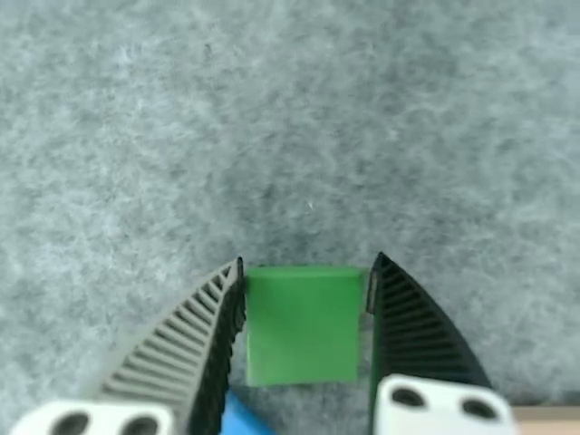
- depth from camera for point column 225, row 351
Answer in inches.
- Its depth is about 4.0 in.
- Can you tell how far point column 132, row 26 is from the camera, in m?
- Roughly 0.121 m from the viewpoint.
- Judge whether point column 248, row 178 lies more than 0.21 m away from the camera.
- no
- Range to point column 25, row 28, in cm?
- That's 11.8 cm.
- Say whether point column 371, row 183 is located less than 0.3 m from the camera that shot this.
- yes
